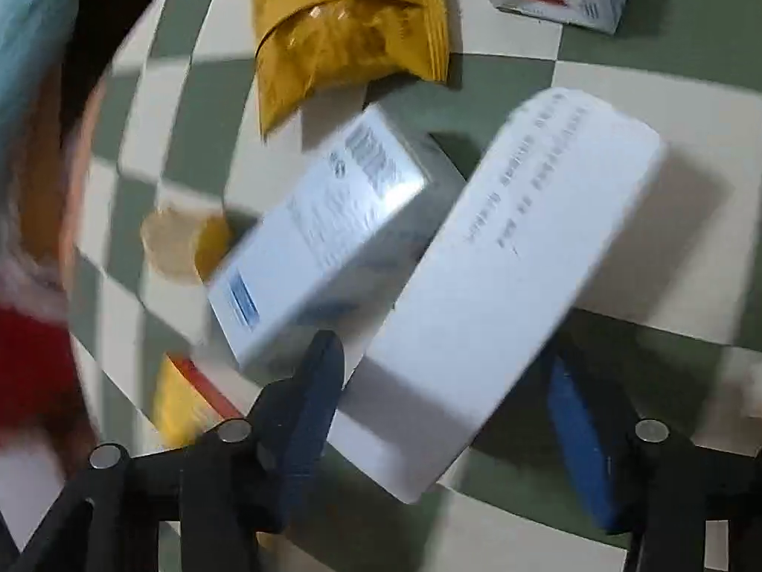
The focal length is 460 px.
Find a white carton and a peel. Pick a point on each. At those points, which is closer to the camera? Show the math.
White carton: pixel (327, 240), depth: about 13.5 cm
Peel: pixel (181, 243), depth: about 19.5 cm
Compare the depths: 13.5 < 19.5
Answer: white carton
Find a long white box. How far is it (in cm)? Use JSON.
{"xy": [505, 284], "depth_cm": 9.9}
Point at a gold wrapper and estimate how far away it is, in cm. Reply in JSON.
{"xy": [356, 9], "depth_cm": 14.3}
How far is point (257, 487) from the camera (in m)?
0.064
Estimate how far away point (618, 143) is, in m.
0.095
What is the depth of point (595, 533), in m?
0.123
